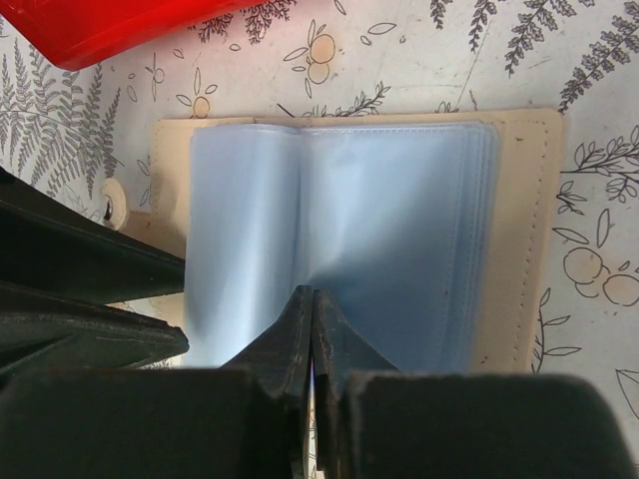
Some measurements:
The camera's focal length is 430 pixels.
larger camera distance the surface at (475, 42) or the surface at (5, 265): the surface at (5, 265)
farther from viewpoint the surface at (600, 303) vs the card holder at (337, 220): the card holder at (337, 220)
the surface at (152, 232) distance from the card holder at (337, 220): 10.0 cm
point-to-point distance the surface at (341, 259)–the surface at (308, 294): 1.9 cm
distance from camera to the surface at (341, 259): 14.5 cm
